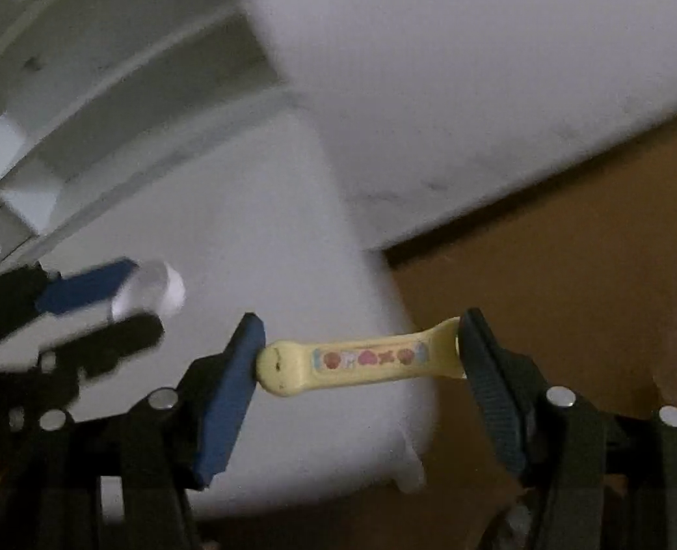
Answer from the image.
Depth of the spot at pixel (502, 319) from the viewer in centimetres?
85.3 centimetres.

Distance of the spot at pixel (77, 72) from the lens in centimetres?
51.8 centimetres.

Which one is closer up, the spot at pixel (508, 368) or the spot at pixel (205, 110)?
The spot at pixel (508, 368).

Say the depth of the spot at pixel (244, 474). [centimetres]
25.4 centimetres.

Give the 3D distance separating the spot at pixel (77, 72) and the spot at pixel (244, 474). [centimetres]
66.9 centimetres.

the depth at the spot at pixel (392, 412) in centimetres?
24.6 centimetres.

